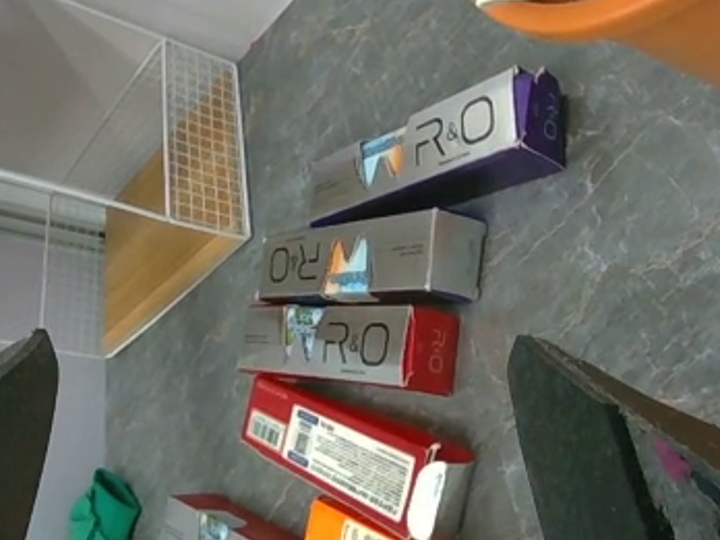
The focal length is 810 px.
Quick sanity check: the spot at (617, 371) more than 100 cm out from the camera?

no

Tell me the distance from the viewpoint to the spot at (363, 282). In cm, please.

51 cm

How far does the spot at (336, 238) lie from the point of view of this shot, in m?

0.54 m

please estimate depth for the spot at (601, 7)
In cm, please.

24 cm

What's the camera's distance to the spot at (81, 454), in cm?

89 cm

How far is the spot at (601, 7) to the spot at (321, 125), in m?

0.43 m

